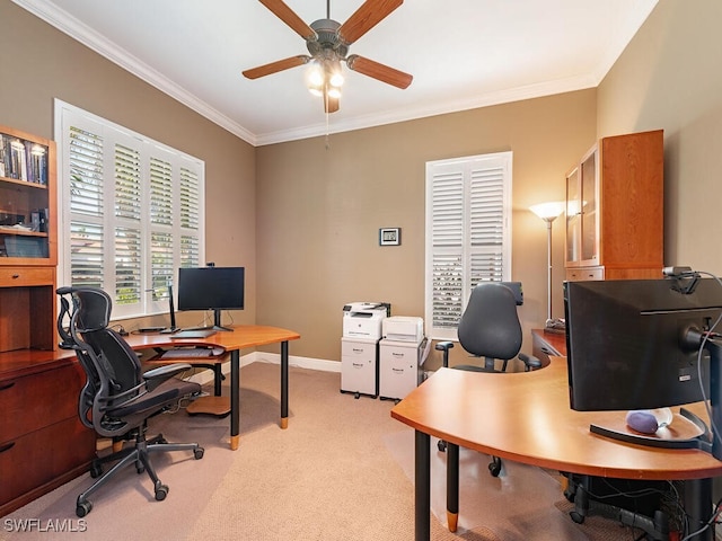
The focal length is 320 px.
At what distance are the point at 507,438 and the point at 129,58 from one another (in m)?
3.84

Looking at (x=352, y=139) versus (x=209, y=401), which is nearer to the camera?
(x=209, y=401)

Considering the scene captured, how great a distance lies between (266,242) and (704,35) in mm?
4235

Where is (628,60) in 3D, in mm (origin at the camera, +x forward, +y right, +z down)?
(2346, 1989, -1562)

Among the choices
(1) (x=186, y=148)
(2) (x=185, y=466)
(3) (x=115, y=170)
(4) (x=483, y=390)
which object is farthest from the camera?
(1) (x=186, y=148)

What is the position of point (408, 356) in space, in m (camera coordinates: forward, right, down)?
(3.17, 0.48, 0.86)

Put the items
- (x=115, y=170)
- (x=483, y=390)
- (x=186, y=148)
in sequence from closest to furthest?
(x=483, y=390), (x=115, y=170), (x=186, y=148)

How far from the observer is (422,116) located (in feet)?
11.8

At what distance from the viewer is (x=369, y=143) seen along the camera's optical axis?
12.6 feet

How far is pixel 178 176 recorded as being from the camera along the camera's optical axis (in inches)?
132

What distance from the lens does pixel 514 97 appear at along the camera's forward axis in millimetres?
3219

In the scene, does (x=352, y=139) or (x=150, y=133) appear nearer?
(x=150, y=133)

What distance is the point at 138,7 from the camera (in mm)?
2207

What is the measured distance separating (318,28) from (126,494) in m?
2.98

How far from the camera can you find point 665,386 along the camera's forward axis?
939mm

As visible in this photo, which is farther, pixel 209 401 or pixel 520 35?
pixel 209 401

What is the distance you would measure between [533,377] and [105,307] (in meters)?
2.26

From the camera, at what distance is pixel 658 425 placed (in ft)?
3.30

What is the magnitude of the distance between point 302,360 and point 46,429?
8.49 ft

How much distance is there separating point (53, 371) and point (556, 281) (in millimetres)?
4004

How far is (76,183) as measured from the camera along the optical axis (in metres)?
2.48

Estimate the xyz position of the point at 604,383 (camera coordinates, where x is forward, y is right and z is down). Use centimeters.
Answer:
(92, 70, 33)

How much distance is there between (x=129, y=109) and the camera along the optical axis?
112 inches
